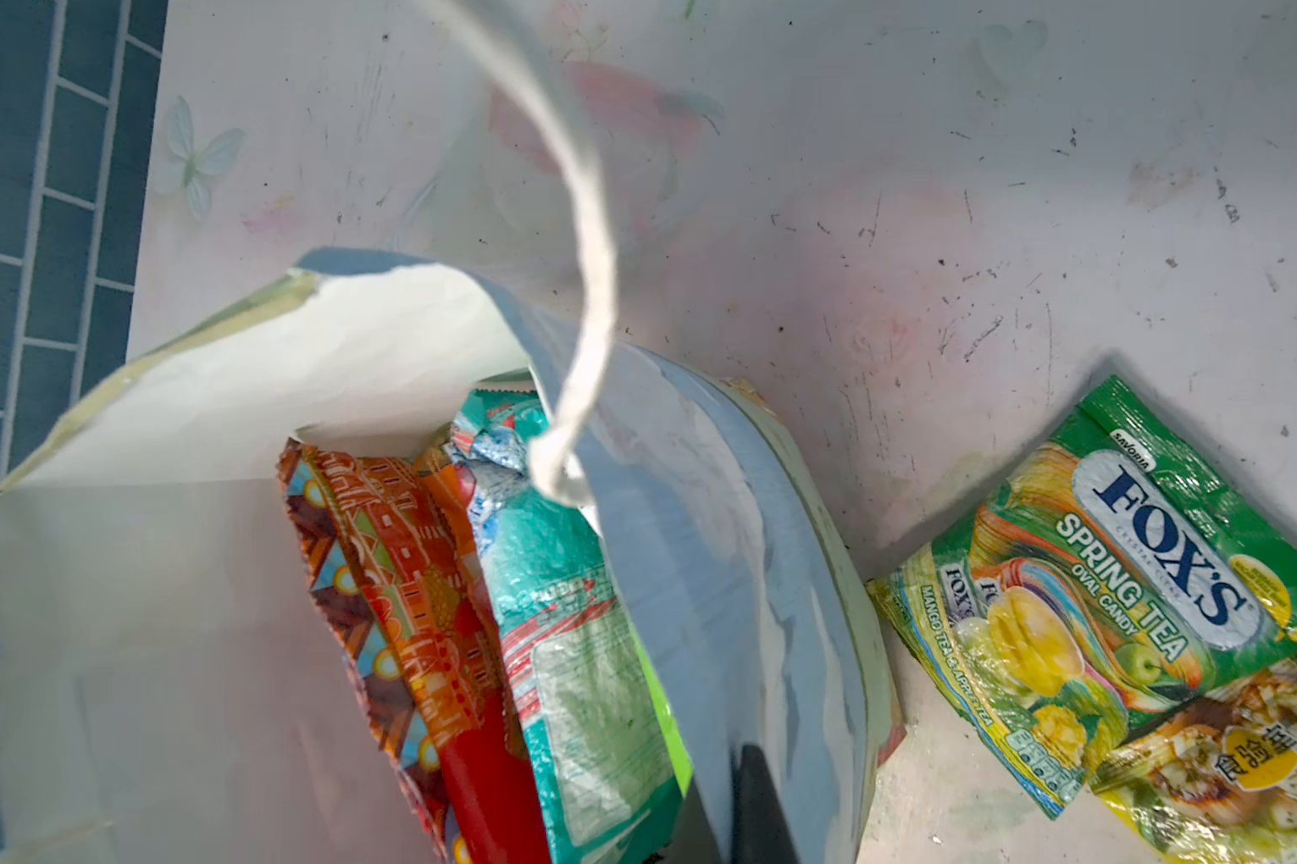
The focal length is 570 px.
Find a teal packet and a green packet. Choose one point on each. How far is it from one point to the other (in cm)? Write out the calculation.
Teal packet: at (543, 618), depth ≈ 15.5 cm
Green packet: at (1113, 589), depth ≈ 25.9 cm
Difference in the image plane ≈ 22.8 cm
Depth difference = 25.9 - 15.5 = 10.4 cm
Straight-line distance = √(difference in the image plane² + depth difference²) = √(22.8² + 10.4²) = 25.1 cm
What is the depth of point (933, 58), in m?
0.324
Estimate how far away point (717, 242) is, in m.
0.358
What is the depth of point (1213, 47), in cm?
28.3
